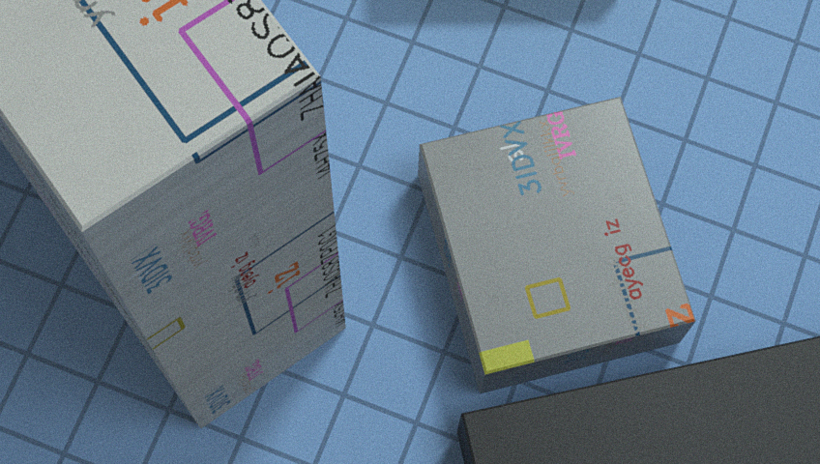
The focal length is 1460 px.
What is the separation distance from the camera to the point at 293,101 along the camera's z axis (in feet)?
1.05

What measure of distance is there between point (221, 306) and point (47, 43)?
0.363 feet

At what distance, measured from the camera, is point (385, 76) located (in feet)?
1.80

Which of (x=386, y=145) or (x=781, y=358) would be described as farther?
(x=386, y=145)

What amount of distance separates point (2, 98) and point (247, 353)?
0.17m

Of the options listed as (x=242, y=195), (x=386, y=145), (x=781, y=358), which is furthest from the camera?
(x=386, y=145)

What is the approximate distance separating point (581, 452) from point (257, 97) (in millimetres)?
204

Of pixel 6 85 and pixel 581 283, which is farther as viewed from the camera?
pixel 581 283

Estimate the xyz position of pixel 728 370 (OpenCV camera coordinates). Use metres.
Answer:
(0.105, 0.046, 0.480)

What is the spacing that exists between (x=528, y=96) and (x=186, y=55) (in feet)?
0.81

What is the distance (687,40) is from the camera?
0.56 metres

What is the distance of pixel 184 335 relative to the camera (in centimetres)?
40.7

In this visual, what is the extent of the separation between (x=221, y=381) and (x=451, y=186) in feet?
0.34

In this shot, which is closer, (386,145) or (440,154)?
(440,154)

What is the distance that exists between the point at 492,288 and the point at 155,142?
200mm

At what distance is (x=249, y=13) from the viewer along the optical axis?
1.058 ft

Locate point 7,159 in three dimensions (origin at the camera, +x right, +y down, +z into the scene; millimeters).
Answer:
(-148, -27, 535)

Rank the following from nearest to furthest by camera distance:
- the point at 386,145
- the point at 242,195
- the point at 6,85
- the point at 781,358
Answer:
the point at 6,85
the point at 242,195
the point at 781,358
the point at 386,145

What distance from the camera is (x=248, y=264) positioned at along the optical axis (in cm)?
39.2

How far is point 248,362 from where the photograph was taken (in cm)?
47.2

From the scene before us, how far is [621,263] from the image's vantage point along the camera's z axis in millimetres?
493

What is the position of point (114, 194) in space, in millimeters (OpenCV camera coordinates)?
(-62, -8, 308)

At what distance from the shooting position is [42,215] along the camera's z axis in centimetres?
52.8
